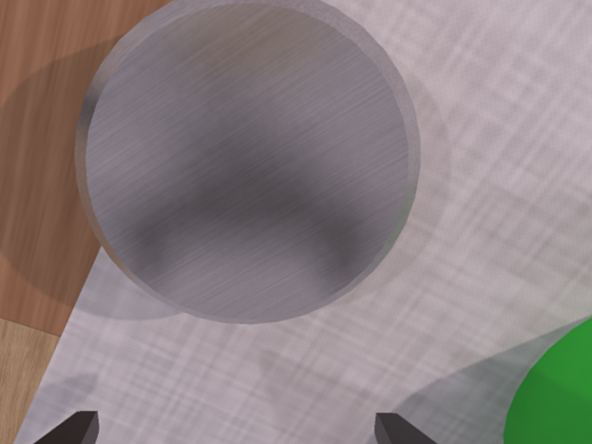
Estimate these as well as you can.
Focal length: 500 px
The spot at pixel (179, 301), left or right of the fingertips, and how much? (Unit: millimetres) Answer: left 15 mm
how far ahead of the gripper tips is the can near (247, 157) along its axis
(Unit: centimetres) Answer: 3.0 cm
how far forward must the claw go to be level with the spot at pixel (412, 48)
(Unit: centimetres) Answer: 6.4 cm
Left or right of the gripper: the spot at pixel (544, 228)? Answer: right
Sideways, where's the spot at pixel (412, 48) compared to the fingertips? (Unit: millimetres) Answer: right 49 mm
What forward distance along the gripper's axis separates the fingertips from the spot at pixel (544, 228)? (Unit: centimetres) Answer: 6.4 cm
